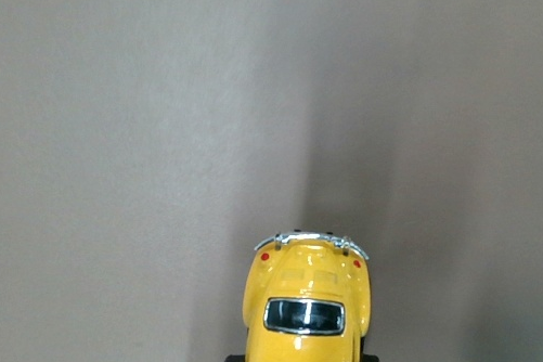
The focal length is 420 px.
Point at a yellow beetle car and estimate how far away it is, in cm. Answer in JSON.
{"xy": [306, 305], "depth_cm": 14.4}
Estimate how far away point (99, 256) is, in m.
0.236
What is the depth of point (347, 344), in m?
0.145
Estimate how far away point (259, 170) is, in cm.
23.6
